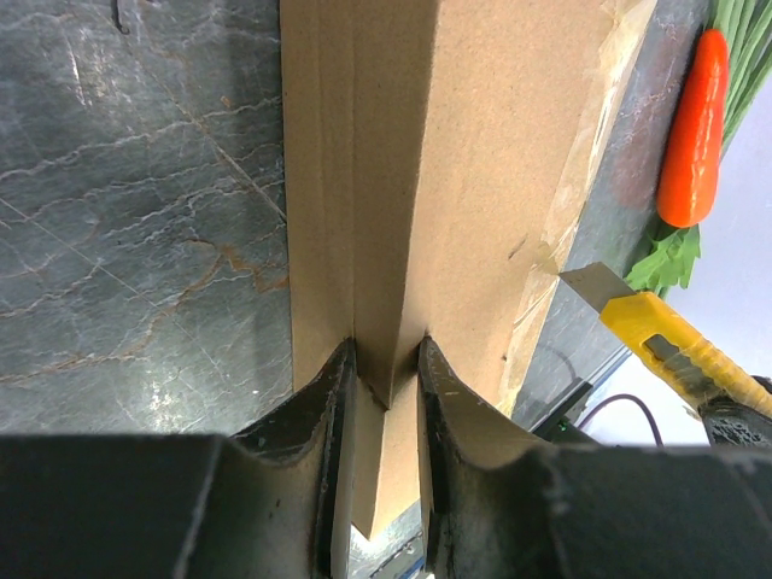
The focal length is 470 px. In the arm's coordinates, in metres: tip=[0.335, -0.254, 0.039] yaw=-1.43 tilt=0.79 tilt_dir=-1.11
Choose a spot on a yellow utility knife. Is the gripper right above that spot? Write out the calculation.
Yellow utility knife: at (673, 350)
Going straight down, the gripper lands at: (319, 303)
Gap right in the picture ≈ 0.075 m
Gap up in the picture ≈ -0.007 m
Picture right, in the arm's axes = (cos(yaw), sin(yaw)) = (cos(-1.43), sin(-1.43)) = (0.140, -0.990)
Picture up, in the arm's axes = (-sin(yaw), cos(yaw)) = (0.990, 0.140)
Move = gap right * picture right + gap up * picture up = 0.075 * (0.140, -0.990) + (-0.007) * (0.990, 0.140) = (0.004, -0.075) m
Target = tip + move = (0.335, -0.254) + (0.004, -0.075) = (0.339, -0.329) m
Length of the move = sqrt(0.004^2 + (-0.075)^2) = 0.075 m
Lined up (within 0.02 m)? 0.075 >= 0.02, so no
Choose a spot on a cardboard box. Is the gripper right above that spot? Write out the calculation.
Cardboard box: at (449, 121)
Going straight down, the gripper lands at: (319, 303)
Gap right in the picture ≈ 0.002 m
Gap up in the picture ≈ 0.076 m
Picture right, in the arm's axes = (cos(yaw), sin(yaw)) = (cos(-1.43), sin(-1.43)) = (0.140, -0.990)
Picture up, in the arm's axes = (-sin(yaw), cos(yaw)) = (0.990, 0.140)
Move = gap right * picture right + gap up * picture up = 0.002 * (0.140, -0.990) + 0.076 * (0.990, 0.140) = (0.076, 0.009) m
Target = tip + move = (0.335, -0.254) + (0.076, 0.009) = (0.411, -0.245) m
Length of the move = sqrt(0.076^2 + 0.009^2) = 0.077 m
Lined up (within 0.02 m)? 0.077 >= 0.02, so no
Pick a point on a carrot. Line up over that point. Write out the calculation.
Carrot: at (692, 156)
Going straight down, the gripper lands at: (319, 303)
Gap right in the picture ≈ 0.337 m
Gap up in the picture ≈ -0.030 m, ignoring height (the point only appears above the landing spot because of the viewpoint)
Picture right, in the arm's axes = (cos(yaw), sin(yaw)) = (cos(-1.43), sin(-1.43)) = (0.140, -0.990)
Picture up, in the arm's axes = (-sin(yaw), cos(yaw)) = (0.990, 0.140)
Move = gap right * picture right + gap up * picture up = 0.337 * (0.140, -0.990) + (-0.030) * (0.990, 0.140) = (0.017, -0.338) m
Target = tip + move = (0.335, -0.254) + (0.017, -0.338) = (0.352, -0.592) m
Length of the move = sqrt(0.017^2 + (-0.338)^2) = 0.338 m
Already lined up (within 0.02 m)? 0.338 >= 0.02, so no
